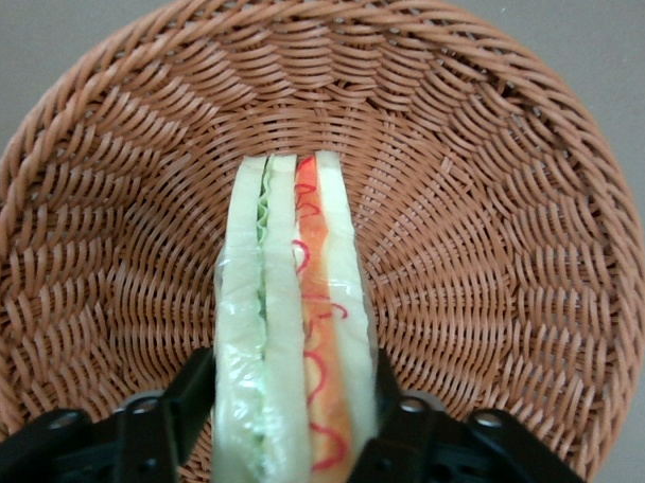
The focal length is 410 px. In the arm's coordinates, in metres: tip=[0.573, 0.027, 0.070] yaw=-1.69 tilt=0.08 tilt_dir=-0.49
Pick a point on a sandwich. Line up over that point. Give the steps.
Sandwich: pixel (292, 325)
Where the gripper would land: (293, 365)
Offset right in the image ≈ 0.001 m
Offset up in the image ≈ 0.024 m
Image right, in the arm's axes = (cos(yaw), sin(yaw)) = (cos(-1.69), sin(-1.69)) = (-0.119, -0.993)
Image up, in the arm's axes = (-sin(yaw), cos(yaw)) = (0.993, -0.119)
Move = offset right * image right + offset up * image up = 0.001 * (-0.119, -0.993) + 0.024 * (0.993, -0.119) = (0.024, -0.004) m
Target = tip + move = (0.573, 0.027) + (0.024, -0.004) = (0.597, 0.023) m
Distance to move = sqrt(0.024^2 + (-0.004)^2) = 0.024 m
Lined up already (within 0.02 m)? 0.024 >= 0.02, so no
